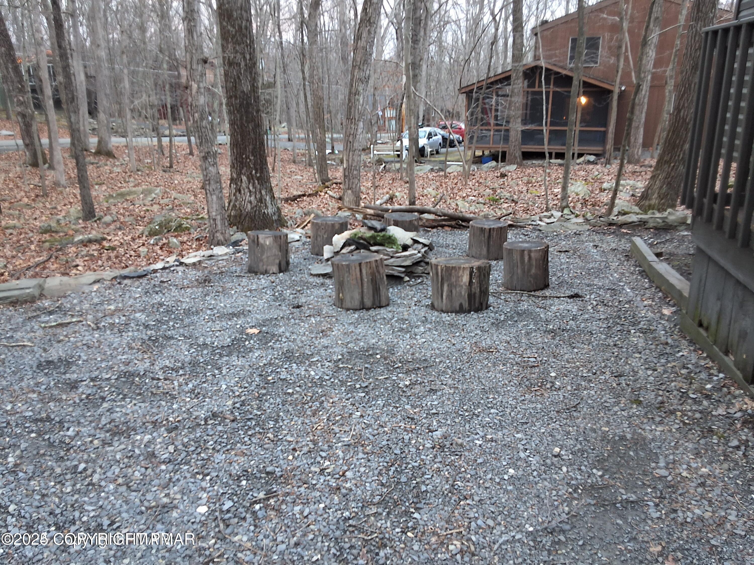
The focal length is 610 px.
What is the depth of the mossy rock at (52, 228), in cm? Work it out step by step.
Opposite edges: (38, 228), (68, 227)
Physical span ~ 41.5 cm
Apparent span = sqrt((68 - 38)**2 + (228 - 227)**2) = 30 px
Depth = focal length * physical span / apparent span = 610 * 41.5 / 30 = 843.8 cm
